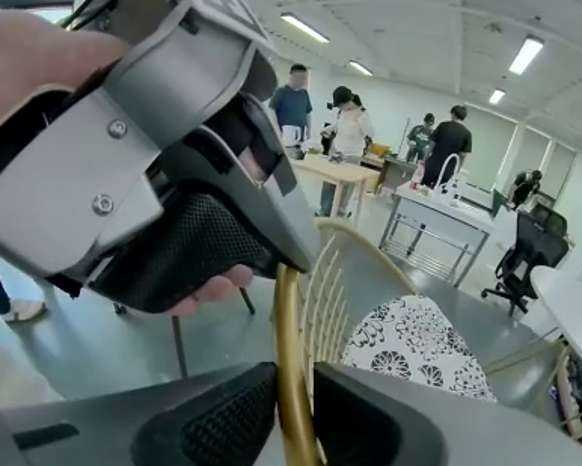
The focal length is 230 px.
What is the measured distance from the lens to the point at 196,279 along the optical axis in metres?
0.119

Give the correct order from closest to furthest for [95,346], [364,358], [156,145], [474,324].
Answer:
[156,145]
[364,358]
[95,346]
[474,324]

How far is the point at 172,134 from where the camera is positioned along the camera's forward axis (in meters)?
0.076

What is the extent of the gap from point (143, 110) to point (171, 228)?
0.193 feet

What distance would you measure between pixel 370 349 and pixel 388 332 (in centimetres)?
5.2

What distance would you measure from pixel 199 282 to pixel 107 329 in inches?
41.56

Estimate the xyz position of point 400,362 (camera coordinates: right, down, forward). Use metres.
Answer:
(0.201, 0.236, 0.354)

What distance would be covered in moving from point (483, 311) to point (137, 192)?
1917mm

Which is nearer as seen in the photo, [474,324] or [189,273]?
[189,273]

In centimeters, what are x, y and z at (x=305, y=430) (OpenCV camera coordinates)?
(0.5, 7.3, 6.7)

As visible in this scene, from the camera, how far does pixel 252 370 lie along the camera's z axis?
0.242 ft

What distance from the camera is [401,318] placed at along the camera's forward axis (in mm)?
407

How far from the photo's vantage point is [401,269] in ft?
5.097

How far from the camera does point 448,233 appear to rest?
4.546 ft

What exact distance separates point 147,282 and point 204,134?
0.078m

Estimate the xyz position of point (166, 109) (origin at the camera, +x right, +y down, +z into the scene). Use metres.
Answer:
(-0.045, -0.045, 0.072)

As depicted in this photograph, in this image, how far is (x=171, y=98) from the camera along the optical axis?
2.83 inches

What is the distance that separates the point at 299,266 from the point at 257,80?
106mm

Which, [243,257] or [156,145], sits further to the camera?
[243,257]

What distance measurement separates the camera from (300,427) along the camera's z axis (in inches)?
2.66

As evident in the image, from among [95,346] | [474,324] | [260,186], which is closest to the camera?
[260,186]

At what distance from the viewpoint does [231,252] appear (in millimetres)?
125

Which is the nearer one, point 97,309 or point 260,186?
point 260,186
